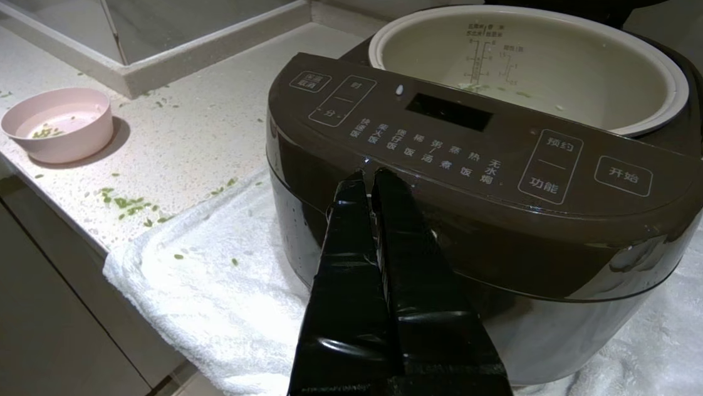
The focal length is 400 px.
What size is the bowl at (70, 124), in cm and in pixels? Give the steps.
Real size ≈ 12.2 cm
Opposite edges: (5, 134), (111, 119)
Size in pixels = sqrt((111 - 5)^2 + (134 - 119)^2) = 107 px
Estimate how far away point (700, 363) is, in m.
0.311
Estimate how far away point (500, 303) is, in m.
0.181
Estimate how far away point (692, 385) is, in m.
0.300
